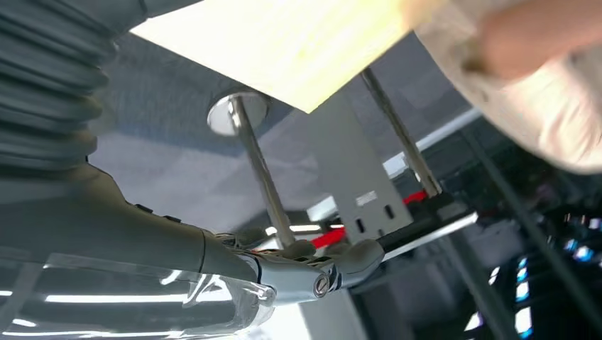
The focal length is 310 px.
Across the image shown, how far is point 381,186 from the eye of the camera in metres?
0.964

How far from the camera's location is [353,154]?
1.037 m

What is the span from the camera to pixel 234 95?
1522 millimetres

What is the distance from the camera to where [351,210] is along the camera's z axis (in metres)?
0.982

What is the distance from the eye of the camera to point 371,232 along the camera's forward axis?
92.9 centimetres

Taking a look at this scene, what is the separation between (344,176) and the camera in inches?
40.45

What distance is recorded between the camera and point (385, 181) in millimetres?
964

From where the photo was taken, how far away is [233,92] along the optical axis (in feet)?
5.027

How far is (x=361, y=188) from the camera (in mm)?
989
